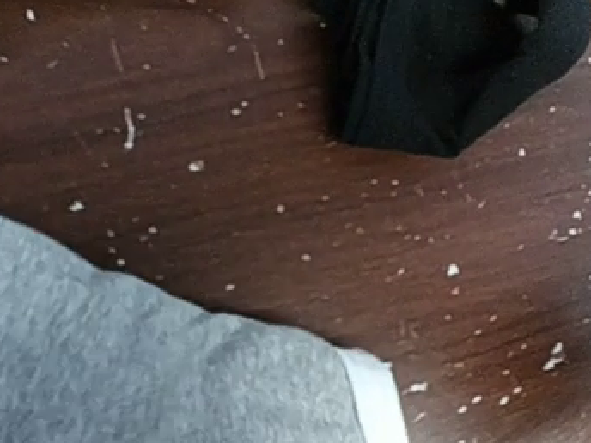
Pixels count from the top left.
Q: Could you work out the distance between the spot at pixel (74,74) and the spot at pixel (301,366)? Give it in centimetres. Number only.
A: 13.2
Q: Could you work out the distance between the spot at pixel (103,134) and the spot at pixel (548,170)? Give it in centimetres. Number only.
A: 19.9
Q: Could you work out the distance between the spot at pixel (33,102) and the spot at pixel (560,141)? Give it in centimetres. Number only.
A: 23.8
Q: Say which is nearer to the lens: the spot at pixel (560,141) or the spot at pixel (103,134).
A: spot at pixel (103,134)
